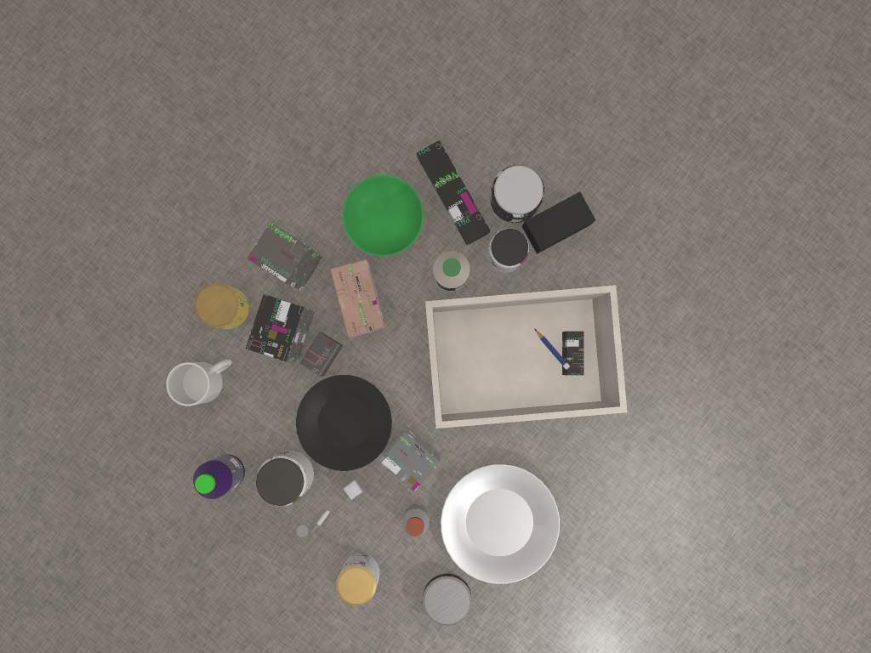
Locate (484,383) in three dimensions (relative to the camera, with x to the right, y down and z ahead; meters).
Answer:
(0.086, 0.101, 2.017)

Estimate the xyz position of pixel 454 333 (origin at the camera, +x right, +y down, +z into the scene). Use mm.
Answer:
(34, 13, 2020)

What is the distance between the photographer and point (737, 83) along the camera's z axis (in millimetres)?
2031

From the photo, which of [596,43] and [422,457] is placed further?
[596,43]

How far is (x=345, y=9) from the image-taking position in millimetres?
2039

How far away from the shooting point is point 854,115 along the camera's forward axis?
2.03 metres

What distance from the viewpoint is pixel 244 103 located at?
6.680ft

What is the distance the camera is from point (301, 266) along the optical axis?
73.54 inches

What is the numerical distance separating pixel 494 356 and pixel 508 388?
60 mm

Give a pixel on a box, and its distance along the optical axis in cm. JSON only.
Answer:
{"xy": [452, 192], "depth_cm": 198.8}

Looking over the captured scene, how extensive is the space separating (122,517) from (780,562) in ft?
3.79

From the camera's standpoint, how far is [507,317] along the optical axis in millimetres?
2020

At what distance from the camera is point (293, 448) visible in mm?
2020

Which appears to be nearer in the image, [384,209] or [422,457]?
[422,457]

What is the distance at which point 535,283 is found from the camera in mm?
2024

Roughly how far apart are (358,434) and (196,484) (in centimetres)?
31.6

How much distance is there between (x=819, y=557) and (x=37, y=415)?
1.39 metres
